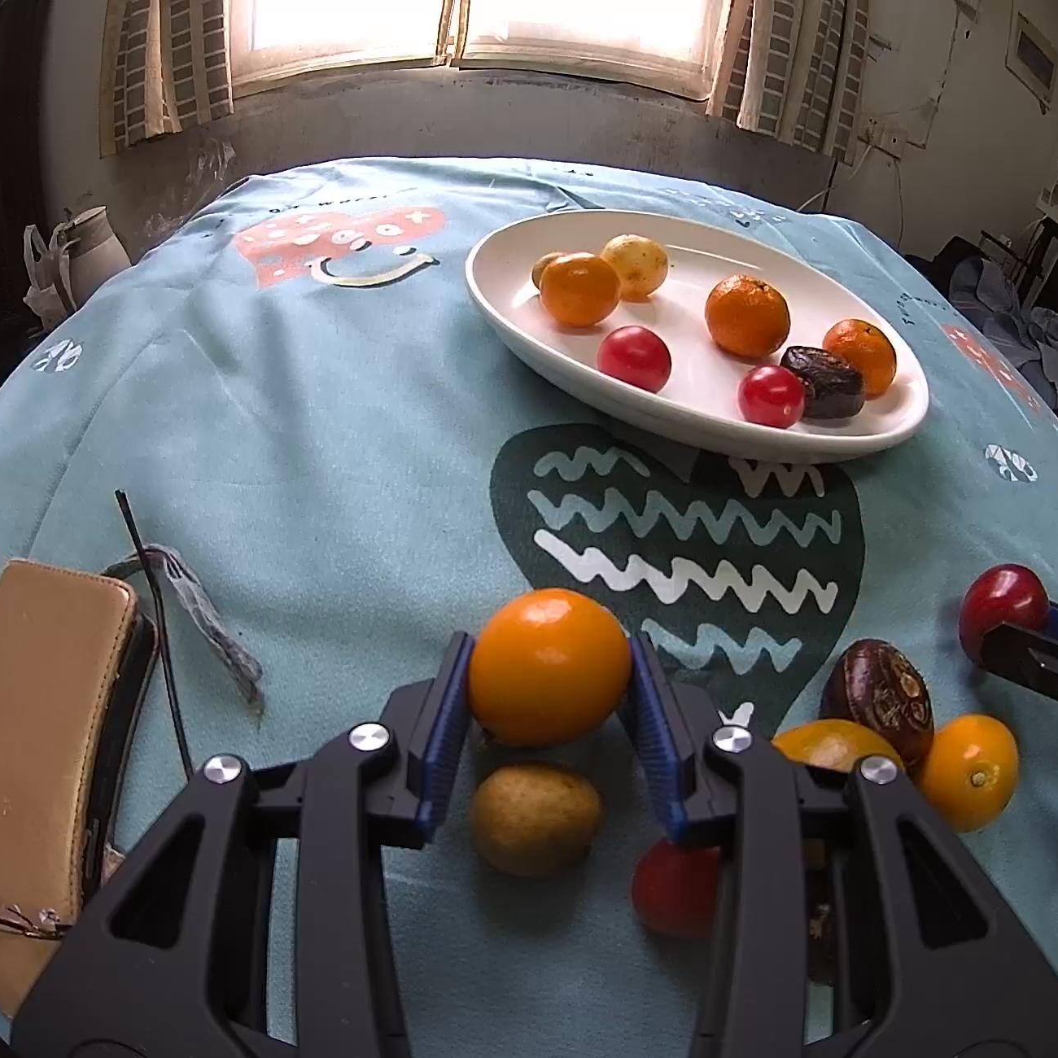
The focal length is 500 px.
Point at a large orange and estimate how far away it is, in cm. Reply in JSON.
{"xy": [550, 659], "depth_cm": 9.9}
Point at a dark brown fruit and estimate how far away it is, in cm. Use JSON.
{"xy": [876, 688], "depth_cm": 11.1}
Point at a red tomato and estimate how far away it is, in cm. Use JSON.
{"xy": [672, 890], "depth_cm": 8.0}
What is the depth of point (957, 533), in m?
0.179
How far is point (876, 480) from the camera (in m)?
0.193
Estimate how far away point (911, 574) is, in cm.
16.2
